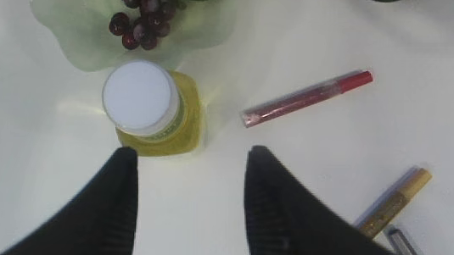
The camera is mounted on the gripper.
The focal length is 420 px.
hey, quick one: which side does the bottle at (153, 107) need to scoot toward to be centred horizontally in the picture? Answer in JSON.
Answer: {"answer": "right"}
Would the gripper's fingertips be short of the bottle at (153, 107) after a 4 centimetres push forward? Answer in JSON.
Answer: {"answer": true}
